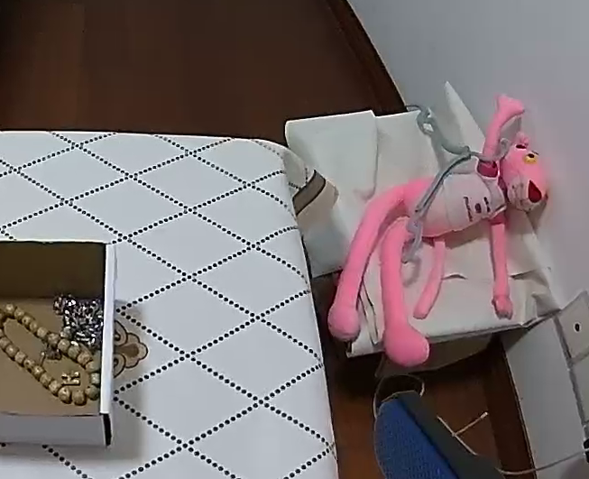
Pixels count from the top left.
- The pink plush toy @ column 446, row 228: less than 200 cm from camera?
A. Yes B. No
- A. Yes
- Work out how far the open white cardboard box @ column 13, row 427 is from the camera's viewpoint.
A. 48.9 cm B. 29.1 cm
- B. 29.1 cm
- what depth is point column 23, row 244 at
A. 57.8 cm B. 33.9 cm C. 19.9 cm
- B. 33.9 cm
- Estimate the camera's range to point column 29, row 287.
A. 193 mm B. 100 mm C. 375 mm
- C. 375 mm
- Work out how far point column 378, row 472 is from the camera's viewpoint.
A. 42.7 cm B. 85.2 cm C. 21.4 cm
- B. 85.2 cm
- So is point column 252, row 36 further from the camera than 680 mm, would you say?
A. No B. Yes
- B. Yes
